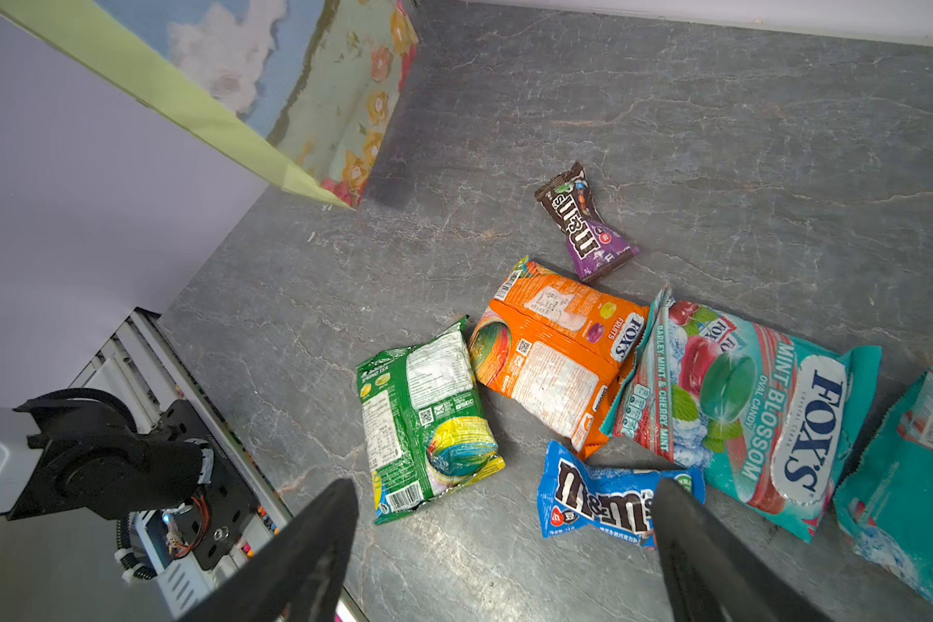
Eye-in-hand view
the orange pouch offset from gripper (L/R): 5 cm to the right
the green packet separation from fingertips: 22 cm
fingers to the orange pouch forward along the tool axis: 19 cm
